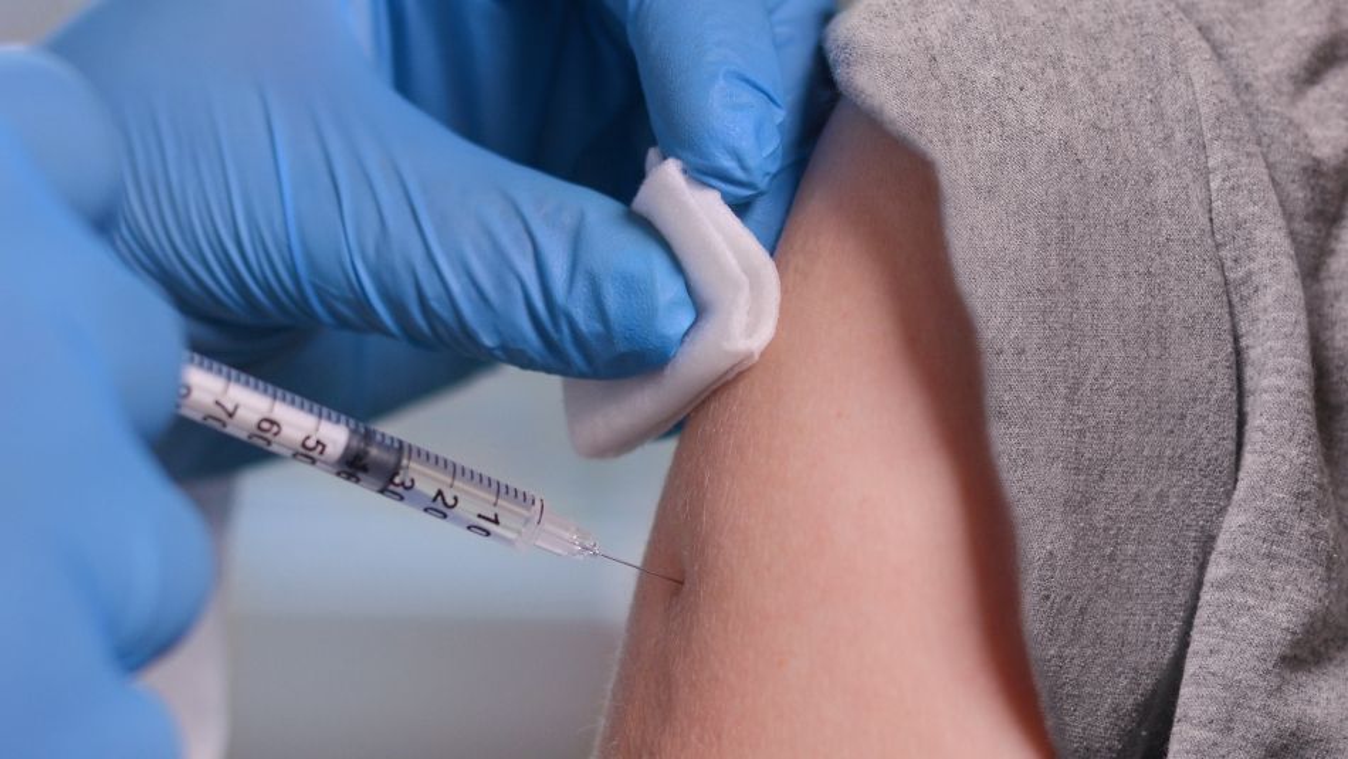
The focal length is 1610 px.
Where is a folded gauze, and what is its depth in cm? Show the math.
Pixel: (715, 327)
Endpoints: (625, 451), (730, 210)
Apparent span = √((730 − 625)² + (451 − 210)²) = 263 px
Actual span ≈ 2.9 cm
Distance from the camera = focal length × actual span ÷ apparent span = 1610 × 2.9 ÷ 263 = 17.8 cm
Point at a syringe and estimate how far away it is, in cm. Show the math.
Pixel: (378, 458)
Endpoints: (182, 382), (680, 582)
Apparent span = √((680 − 182)² + (582 − 382)²) = 537 px
Actual span ≈ 6.1 cm
Distance from the camera = focal length × actual span ÷ apparent span = 1610 × 6.1 ÷ 537 = 18.3 cm
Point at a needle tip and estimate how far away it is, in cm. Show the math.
Pixel: (640, 569)
Endpoints: (596, 552), (683, 583)
Apparent span = √((683 − 596)² + (583 − 552)²) = 92 px
Actual span ≈ 1.0 cm
Distance from the camera = focal length × actual span ÷ apparent span = 1610 × 1.0 ÷ 92 = 17.5 cm
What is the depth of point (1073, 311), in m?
0.16
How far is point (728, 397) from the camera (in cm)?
17.6
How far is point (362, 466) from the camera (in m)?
0.18
